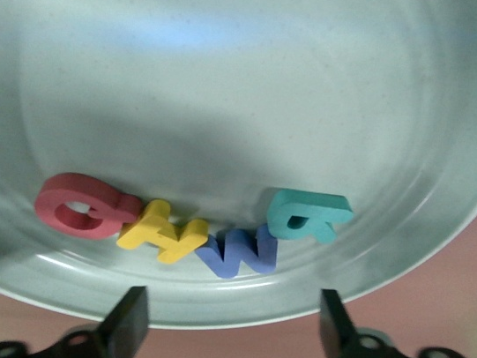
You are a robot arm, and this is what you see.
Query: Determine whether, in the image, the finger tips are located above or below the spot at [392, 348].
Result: above
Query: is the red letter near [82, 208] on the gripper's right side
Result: no
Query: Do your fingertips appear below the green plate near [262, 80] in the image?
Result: yes
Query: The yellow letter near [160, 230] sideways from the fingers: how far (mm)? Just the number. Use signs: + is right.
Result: -30
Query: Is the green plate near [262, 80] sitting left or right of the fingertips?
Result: right
